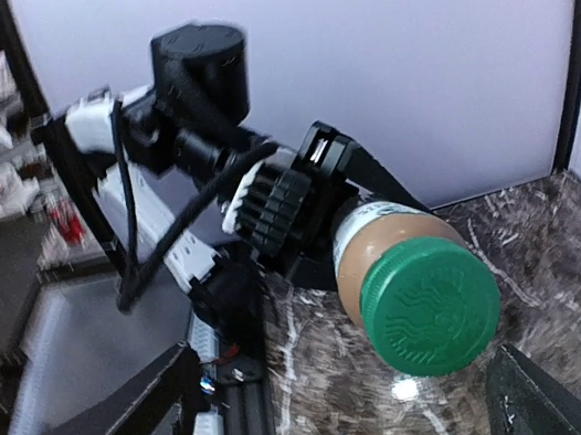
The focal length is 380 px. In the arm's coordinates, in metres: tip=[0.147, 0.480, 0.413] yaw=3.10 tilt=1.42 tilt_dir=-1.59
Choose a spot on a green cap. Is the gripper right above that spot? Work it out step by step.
Green cap: pixel (431, 297)
Spot straight below the gripper: below the image
Gap right in the image ≈ 0.024 m
Gap up in the image ≈ 0.015 m
Image right, in the arm's axes = (cos(yaw), sin(yaw)) = (cos(3.10), sin(3.10)) = (-0.999, 0.042)
Image up, in the arm's axes = (-sin(yaw), cos(yaw)) = (-0.042, -0.999)
Move = gap right × image right + gap up × image up = 0.024 × (-0.999, 0.042) + 0.015 × (-0.042, -0.999) = (-0.025, -0.014) m
Target = tip + move = (0.147, 0.480) + (-0.025, -0.014) = (0.122, 0.466) m
Distance to move = √((-0.025)² + (-0.014)²) = 0.029 m
Lined up (within 0.02 m)? 0.029 ≥ 0.02, so no
